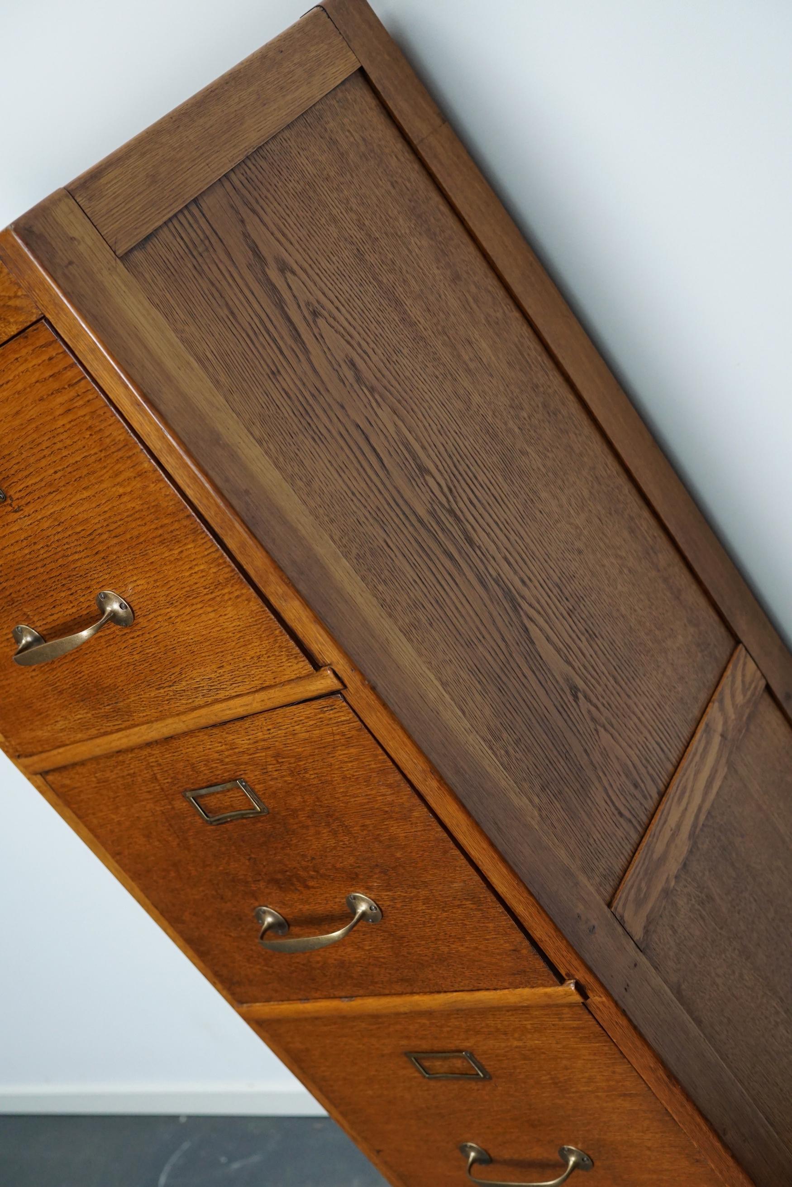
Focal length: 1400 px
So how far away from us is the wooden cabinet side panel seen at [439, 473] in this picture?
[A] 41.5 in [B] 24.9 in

A

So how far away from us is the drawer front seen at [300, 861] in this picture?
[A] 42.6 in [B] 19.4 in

A

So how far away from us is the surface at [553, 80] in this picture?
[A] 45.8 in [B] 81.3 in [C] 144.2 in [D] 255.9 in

A

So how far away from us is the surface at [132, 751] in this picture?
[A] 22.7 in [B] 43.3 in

B

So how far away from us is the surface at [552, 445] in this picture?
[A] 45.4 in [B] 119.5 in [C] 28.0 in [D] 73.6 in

A

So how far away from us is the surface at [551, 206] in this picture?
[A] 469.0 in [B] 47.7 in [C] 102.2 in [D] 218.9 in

B

